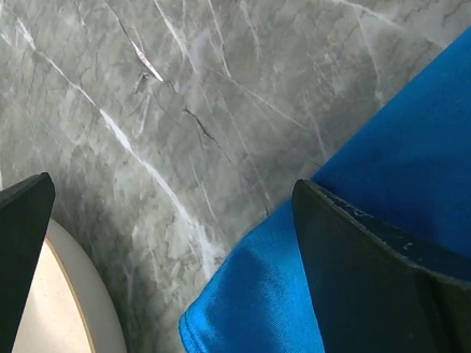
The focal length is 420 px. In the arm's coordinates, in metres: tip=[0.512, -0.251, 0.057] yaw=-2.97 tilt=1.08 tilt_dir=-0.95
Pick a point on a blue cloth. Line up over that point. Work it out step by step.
Blue cloth: pixel (439, 166)
Where the gripper would land: (230, 181)
Gap right in the image: about 0.078 m
Gap up in the image: about 0.008 m
Image right, in the arm's axes = (cos(yaw), sin(yaw)) = (cos(-2.97), sin(-2.97)) = (-0.985, -0.171)
Image up, in the arm's axes = (-sin(yaw), cos(yaw)) = (0.171, -0.985)
Move = gap right * image right + gap up * image up = 0.078 * (-0.985, -0.171) + 0.008 * (0.171, -0.985) = (-0.075, -0.021) m
Target = tip + move = (0.512, -0.251) + (-0.075, -0.021) = (0.437, -0.272) m
Length of the move = sqrt((-0.075)^2 + (-0.021)^2) = 0.078 m
Lined up to begin with (within 0.02 m)? 0.078 >= 0.02, so no
